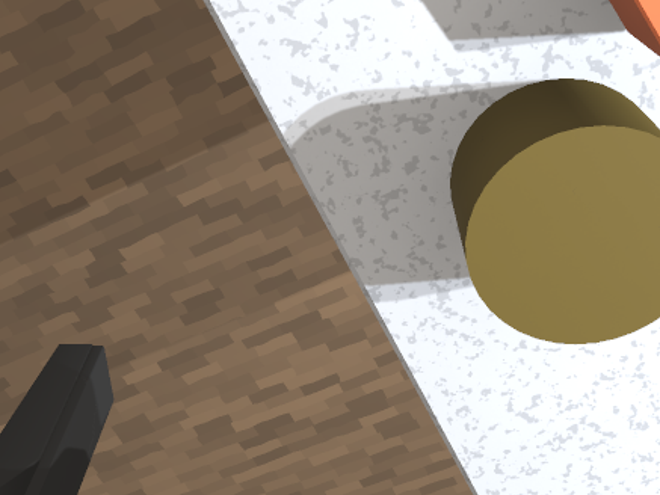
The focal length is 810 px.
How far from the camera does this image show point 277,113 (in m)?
0.22

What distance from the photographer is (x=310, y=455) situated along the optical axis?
45.51 inches

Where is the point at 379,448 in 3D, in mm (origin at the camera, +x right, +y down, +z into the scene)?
(70, 281, 1147)

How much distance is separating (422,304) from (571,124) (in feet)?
0.27

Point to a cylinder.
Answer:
[577, 213]

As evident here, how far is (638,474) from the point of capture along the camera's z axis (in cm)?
27.1

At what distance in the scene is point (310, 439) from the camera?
114.3cm

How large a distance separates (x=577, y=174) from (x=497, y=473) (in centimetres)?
12.9

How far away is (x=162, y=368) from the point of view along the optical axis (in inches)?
43.10

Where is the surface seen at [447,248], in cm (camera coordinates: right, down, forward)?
(3.4, 0.0, 23.3)

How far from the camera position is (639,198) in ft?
0.60

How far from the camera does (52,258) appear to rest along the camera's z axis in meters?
1.02

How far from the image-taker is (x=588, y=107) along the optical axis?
18.7 cm
